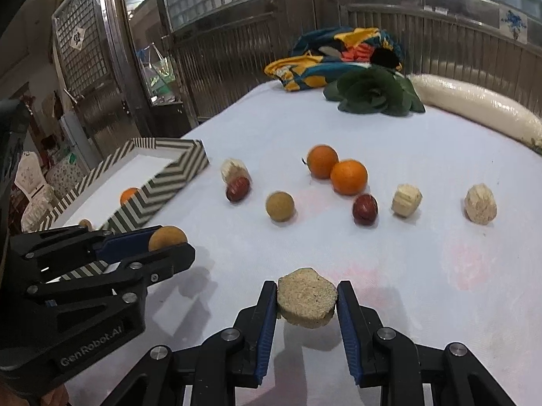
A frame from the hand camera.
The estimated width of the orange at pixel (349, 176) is 0.033 m.
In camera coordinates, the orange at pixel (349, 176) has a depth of 0.202 m.
